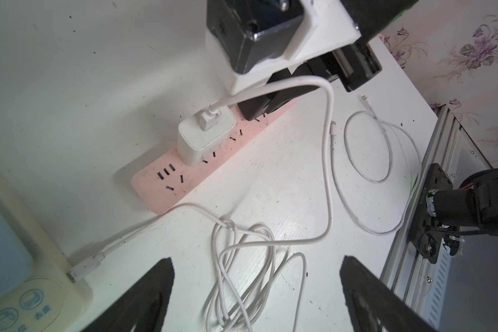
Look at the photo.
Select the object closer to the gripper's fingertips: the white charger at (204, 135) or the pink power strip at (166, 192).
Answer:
the white charger
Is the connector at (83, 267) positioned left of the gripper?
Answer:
yep
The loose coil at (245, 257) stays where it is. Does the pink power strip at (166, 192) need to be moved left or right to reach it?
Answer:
right
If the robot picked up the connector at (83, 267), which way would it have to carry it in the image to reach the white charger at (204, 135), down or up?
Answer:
up
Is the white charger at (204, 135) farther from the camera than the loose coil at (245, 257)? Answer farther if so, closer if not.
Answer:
closer
